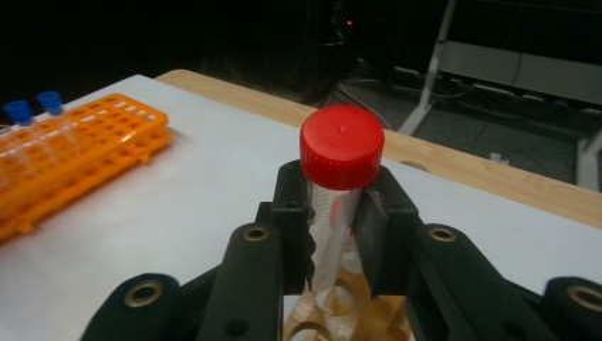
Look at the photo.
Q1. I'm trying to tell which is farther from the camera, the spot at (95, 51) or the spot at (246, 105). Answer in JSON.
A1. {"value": "spot at (95, 51)"}

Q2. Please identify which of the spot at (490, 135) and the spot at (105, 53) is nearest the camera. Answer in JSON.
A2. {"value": "spot at (105, 53)"}

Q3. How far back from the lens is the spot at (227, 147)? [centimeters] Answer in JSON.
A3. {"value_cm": 42.8}

